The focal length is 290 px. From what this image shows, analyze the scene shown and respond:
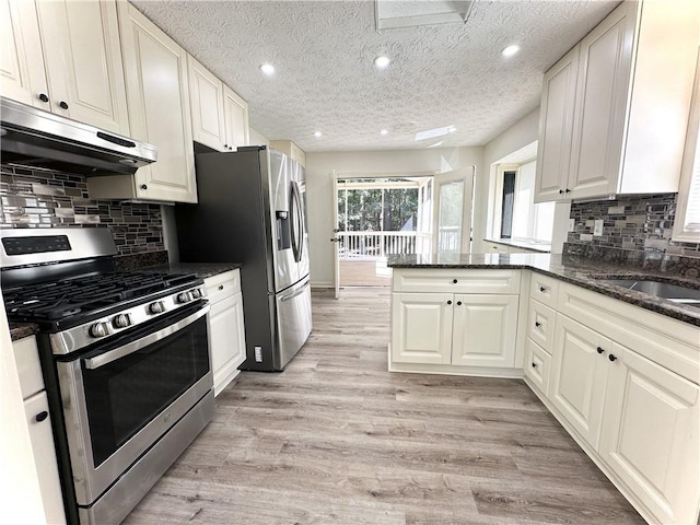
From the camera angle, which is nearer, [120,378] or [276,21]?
[120,378]

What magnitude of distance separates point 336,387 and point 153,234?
1761 millimetres

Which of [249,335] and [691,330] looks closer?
[691,330]

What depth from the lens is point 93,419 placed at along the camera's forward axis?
1.08 meters

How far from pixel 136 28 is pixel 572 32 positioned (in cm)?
262

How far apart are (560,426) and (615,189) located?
1419 mm

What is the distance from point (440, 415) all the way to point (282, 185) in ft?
6.52

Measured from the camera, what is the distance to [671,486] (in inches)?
41.5

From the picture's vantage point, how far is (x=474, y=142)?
437 cm

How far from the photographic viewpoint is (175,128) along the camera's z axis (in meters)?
1.97

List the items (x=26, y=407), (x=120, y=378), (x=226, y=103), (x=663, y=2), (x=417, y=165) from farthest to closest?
(x=417, y=165), (x=226, y=103), (x=663, y=2), (x=120, y=378), (x=26, y=407)

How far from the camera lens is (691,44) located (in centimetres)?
154

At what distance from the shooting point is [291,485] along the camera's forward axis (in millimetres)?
1392

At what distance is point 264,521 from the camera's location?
4.01 feet

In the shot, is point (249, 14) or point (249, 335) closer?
point (249, 14)

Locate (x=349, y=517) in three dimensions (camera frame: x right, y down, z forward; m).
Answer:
(0.00, 1.07, 1.23)

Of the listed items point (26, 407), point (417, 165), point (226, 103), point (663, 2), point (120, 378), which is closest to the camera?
point (26, 407)

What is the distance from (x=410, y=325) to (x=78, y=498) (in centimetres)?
191

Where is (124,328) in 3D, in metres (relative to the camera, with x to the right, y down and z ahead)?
(-0.90, 0.26, 1.18)

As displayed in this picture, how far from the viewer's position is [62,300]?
3.75 ft

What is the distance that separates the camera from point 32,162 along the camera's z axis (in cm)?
145

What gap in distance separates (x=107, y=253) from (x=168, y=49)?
1345 millimetres

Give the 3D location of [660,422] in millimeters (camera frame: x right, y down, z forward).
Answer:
(1152, 595, 1095)
